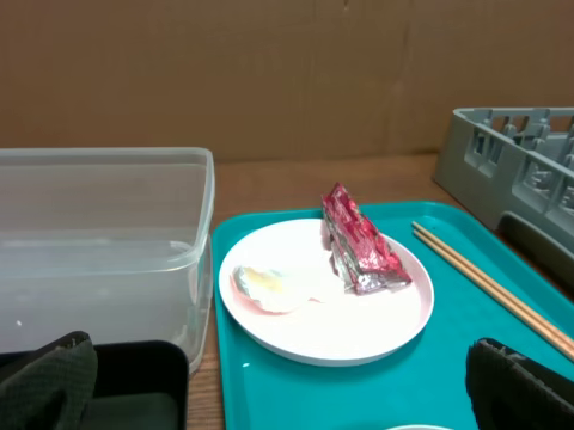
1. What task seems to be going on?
The robot seems to be clearing a used meal tray and sorting the items into containers.
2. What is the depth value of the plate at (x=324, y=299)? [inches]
Approx. 13.5 inches
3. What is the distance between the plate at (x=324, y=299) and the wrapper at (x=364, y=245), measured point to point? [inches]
Approx. 2.4 inches
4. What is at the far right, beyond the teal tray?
A grey plastic rack
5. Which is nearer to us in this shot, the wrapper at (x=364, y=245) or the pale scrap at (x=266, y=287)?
The pale scrap
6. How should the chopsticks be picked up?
Grip both sticks together near the middle so that neither one rolls away.
